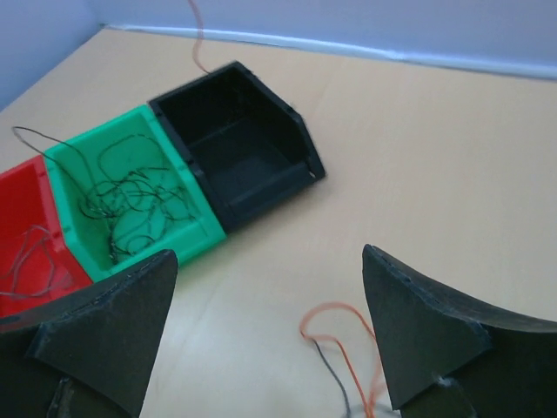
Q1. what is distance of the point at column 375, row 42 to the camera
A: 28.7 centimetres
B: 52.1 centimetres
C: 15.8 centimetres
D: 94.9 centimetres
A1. B

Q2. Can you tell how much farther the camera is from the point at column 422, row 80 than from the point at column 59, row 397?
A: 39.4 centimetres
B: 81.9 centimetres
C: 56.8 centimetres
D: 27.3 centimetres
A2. A

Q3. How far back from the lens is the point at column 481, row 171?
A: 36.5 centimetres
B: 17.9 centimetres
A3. A

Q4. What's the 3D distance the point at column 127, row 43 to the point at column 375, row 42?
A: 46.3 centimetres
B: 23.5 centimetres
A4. A

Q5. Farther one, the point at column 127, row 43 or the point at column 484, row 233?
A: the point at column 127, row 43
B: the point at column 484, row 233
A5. A

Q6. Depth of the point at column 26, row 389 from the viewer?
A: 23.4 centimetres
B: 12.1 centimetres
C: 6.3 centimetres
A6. C

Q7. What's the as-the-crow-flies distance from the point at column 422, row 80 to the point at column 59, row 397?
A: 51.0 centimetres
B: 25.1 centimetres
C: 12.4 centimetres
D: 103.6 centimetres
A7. A

